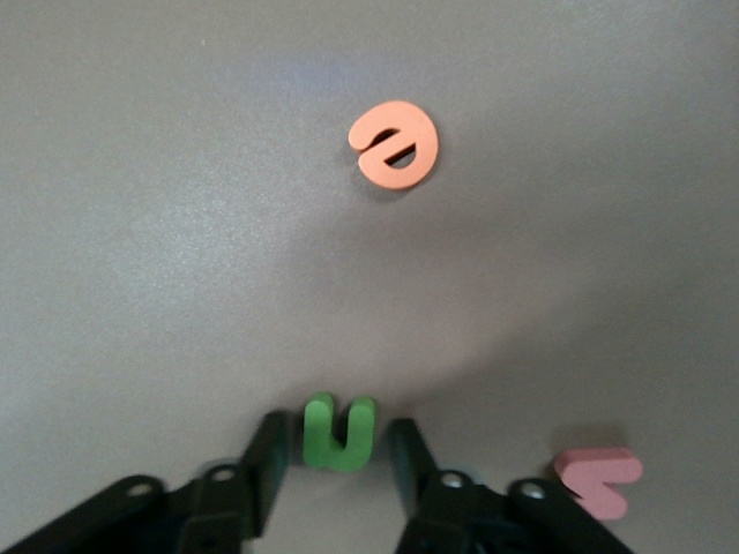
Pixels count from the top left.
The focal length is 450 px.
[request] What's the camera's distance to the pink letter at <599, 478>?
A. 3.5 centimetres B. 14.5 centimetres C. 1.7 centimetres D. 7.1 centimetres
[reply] B
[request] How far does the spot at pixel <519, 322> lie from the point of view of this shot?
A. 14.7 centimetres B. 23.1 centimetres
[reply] A
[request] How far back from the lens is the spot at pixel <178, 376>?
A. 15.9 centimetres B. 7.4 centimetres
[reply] A
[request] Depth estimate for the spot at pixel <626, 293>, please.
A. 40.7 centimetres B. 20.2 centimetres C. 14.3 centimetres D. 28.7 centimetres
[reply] C
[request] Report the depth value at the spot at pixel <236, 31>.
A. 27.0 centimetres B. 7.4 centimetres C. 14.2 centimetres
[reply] C
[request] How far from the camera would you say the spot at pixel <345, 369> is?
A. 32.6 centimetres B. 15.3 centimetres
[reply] B
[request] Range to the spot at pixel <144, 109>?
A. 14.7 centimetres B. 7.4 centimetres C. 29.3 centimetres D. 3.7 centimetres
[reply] A
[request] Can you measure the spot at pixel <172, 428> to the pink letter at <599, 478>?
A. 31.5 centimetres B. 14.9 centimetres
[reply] B
